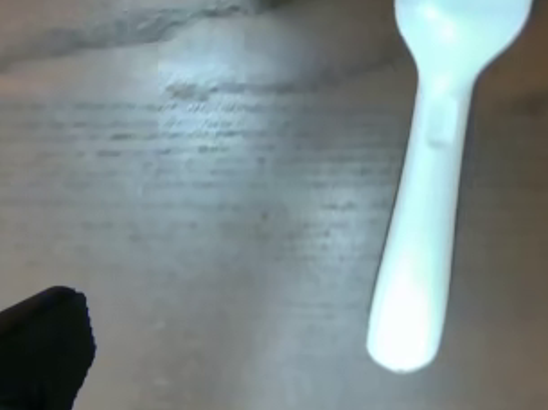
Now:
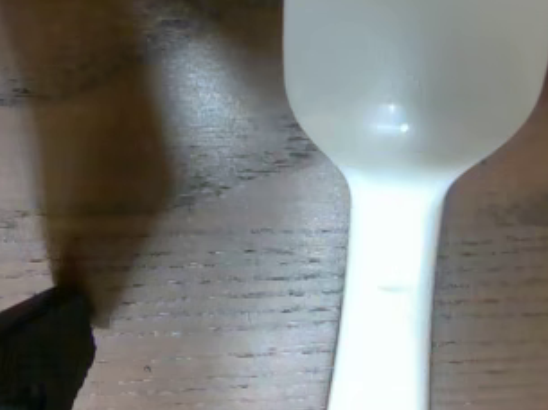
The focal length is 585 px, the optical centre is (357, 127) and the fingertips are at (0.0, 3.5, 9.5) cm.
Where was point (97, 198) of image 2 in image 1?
[259, 82]
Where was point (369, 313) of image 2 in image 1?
[421, 163]
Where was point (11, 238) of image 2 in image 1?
[200, 107]
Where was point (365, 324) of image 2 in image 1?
[418, 171]
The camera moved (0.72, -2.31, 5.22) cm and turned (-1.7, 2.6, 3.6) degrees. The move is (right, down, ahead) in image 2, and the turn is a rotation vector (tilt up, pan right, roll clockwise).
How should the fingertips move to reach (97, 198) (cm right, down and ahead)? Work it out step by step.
Same point in image 1: (259, 82)
Lens distortion: small
Corrected for the turn = (259, 82) rotated by (1.7, -2.6, -3.6) degrees = (228, 71)
Disparity in x = 228 − 97 = 131 px
Pixels from centre = 228 − 357 = -129 px
Depth = (focal length × move right − pixels from centre × move ahead) ÷ disparity = (585 × 0.72 − (-129) × 5.22) ÷ 131 = (421.2 − (-673.38)) ÷ 131 = 1094.58 ÷ 131 = 8.4 cm
Right of the camera = (x − centre x) × depth ÷ focal length = (97 − 357) × 8.4 ÷ 585 = -3.7 cm
Down from the camera = (y − centre y) × depth ÷ focal length = (198 − 127) × 8.4 ÷ 585 = 1.0 cm
From the fingertips = (right, down, depth) − fingertips = (-3.7, 1.0, 8.4) − (0.0, 3.5, 9.5) = (-3.7, -2.5, -1.1) cm
Between the fingers? no
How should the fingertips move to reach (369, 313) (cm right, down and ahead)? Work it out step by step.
Same point in image 1: (421, 163)
Lens distortion: small
Corrected for the turn = (421, 163) rotated by (1.7, -2.6, -3.6) degrees = (396, 142)
Disparity in y = 142 − 313 = -171 px
Pixels from centre = 142 − 127 = 15 px
Depth = (focal length × move down − pixels from centre × move ahead) ÷ disparity = (585 × (-2.31) − 15 × 5.22) ÷ (-171) = (-1351.35 − 78.3) ÷ (-171) = -1429.65 ÷ (-171) = 8.4 cm
Right of the camera = (x − centre x) × depth ÷ focal length = (369 − 357) × 8.4 ÷ 585 = 0.2 cm
Down from the camera = (y − centre y) × depth ÷ focal length = (313 − 127) × 8.4 ÷ 585 = 2.7 cm
From the fingertips = (right, down, depth) − fingertips = (0.2, 2.7, 8.4) − (0.0, 3.5, 9.5) = (0.2, -0.8, -1.1) cm
Between the fingers? maybe
